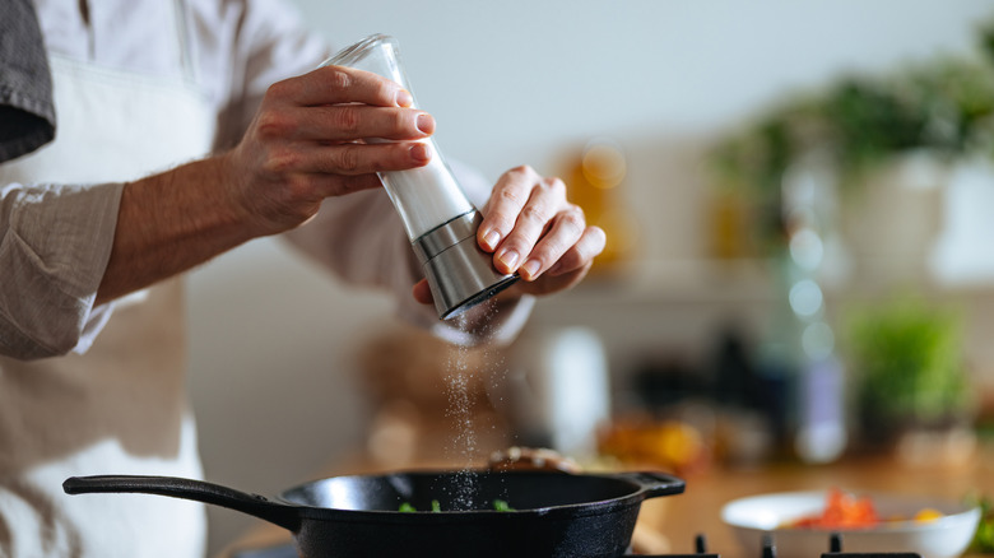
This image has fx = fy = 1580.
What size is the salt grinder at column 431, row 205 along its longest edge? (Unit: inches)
around 7.3 in
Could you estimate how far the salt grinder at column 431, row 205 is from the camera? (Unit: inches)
around 39.9 in
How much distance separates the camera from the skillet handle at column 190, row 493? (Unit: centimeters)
around 97.3 cm
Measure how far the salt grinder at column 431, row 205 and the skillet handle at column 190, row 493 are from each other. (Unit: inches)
around 9.3 in
